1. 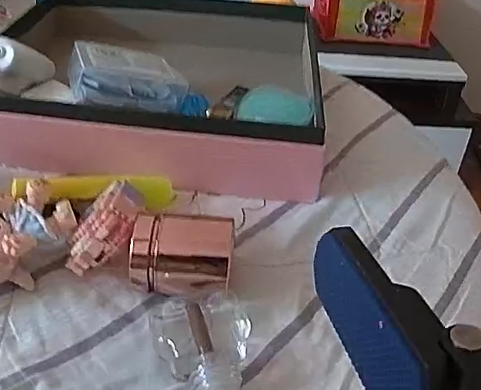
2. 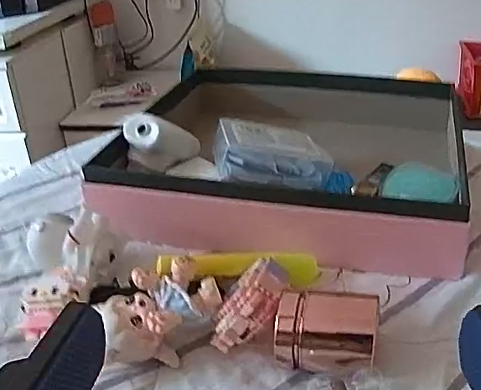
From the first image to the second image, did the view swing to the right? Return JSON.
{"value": "no"}
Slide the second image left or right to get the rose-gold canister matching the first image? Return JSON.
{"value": "left"}
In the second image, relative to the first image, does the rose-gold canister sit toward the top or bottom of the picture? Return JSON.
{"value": "bottom"}
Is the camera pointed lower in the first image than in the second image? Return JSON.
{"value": "yes"}
